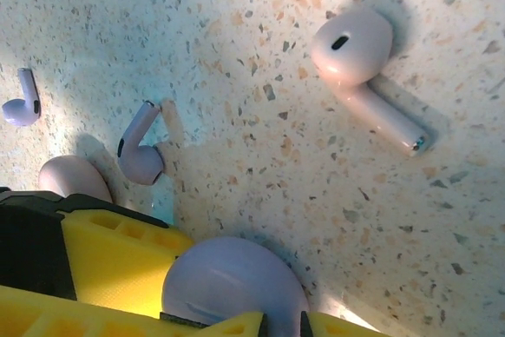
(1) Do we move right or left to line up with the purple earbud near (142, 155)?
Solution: left
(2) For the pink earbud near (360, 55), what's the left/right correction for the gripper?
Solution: right by 14 mm
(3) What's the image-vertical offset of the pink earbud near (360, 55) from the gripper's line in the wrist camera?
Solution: up by 69 mm
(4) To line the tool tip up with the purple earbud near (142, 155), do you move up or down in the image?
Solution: up
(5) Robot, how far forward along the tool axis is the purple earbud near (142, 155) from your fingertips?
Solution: ~54 mm
